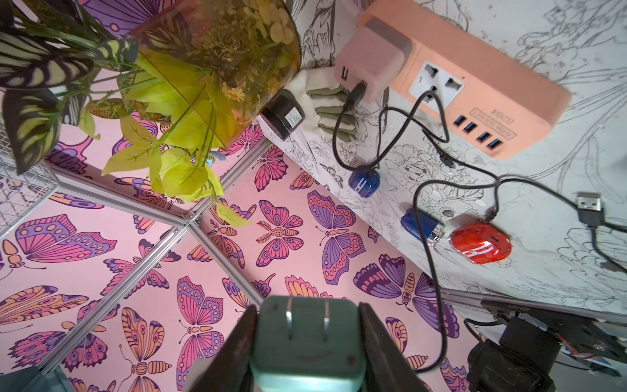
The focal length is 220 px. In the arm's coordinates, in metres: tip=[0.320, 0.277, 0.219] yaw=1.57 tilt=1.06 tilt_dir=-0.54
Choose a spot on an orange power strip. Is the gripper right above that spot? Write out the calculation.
Orange power strip: pixel (506, 105)
Spot straight below the gripper: (538, 19)
Gap right in the image ≈ 0.021 m (measured in the arm's xy plane; from this camera angle, the point appears left of the landing spot)
Gap up in the image ≈ -0.027 m
Image right, in the arm's axes = (cos(yaw), sin(yaw)) = (cos(1.57), sin(1.57)) = (0.001, 1.000)
Image up, in the arm's axes = (-sin(yaw), cos(yaw)) = (-1.000, 0.001)
Move = gap right × image right + gap up × image up = 0.021 × (0.001, 1.000) + (-0.027) × (-1.000, 0.001) = (0.027, 0.021) m
Target = tip + move = (0.320, 0.277) + (0.027, 0.021) = (0.347, 0.298) m
Length of the move = √(0.027² + 0.021²) = 0.034 m
Lined up (within 0.02 m)? 0.034 ≥ 0.02, so no
